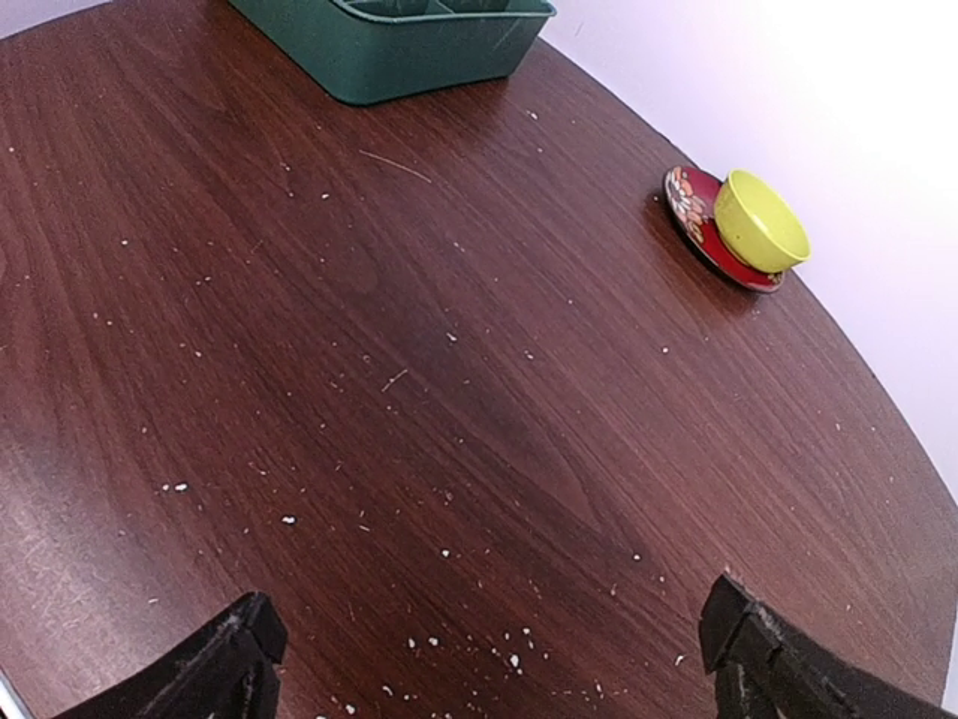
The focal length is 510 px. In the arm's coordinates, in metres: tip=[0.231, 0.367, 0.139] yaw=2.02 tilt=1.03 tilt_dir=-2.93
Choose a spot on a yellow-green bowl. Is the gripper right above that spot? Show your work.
Yellow-green bowl: pixel (759, 228)
Going straight down, the gripper lands at: (386, 635)
Gap right in the image ≈ 0.278 m
Gap up in the image ≈ 0.294 m
Image right, in the arm's axes = (cos(yaw), sin(yaw)) = (cos(2.02), sin(2.02)) = (-0.434, 0.901)
Image up, in the arm's axes = (-sin(yaw), cos(yaw)) = (-0.901, -0.434)
Move = gap right × image right + gap up × image up = 0.278 × (-0.434, 0.901) + 0.294 × (-0.901, -0.434) = (-0.386, 0.123) m
Target = tip + move = (0.231, 0.367) + (-0.386, 0.123) = (-0.155, 0.490) m
Length of the move = √((-0.386)² + 0.123²) = 0.405 m
Lined up (within 0.02 m)? 0.405 ≥ 0.02, so no
